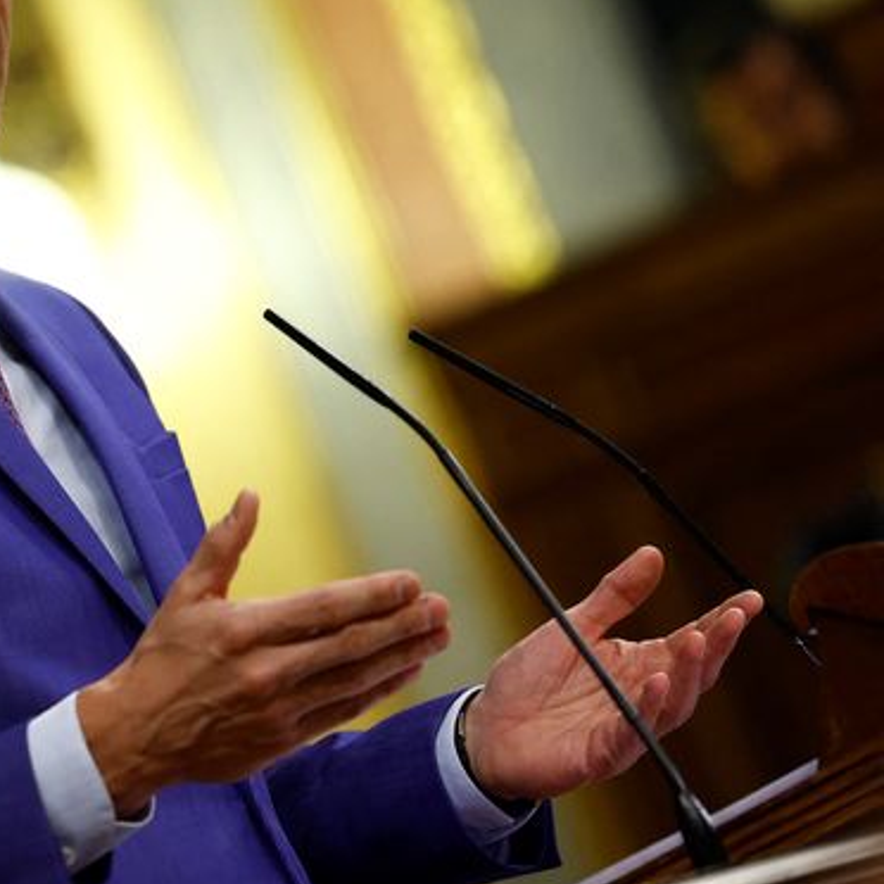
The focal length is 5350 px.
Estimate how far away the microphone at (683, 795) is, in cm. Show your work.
Opposite edges: (270, 308), (712, 870)
Physical size across the line of sight ≈ 41.3 cm
Apparent size = √((712 − 270)² + (870 − 308)²) = 715 px
Depth = focal length × physical size / apparent size = 5350 × 41.3 / 715 = 309.0 cm
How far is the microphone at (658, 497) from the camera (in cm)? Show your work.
Opposite edges: (411, 327), (818, 657)
Physical size across the line of sight ≈ 35.0 cm
Apparent size = √((818 − 411)² + (657 − 327)²) = 524 px
Depth = focal length × physical size / apparent size = 5350 × 35.0 / 524 = 357.3 cm
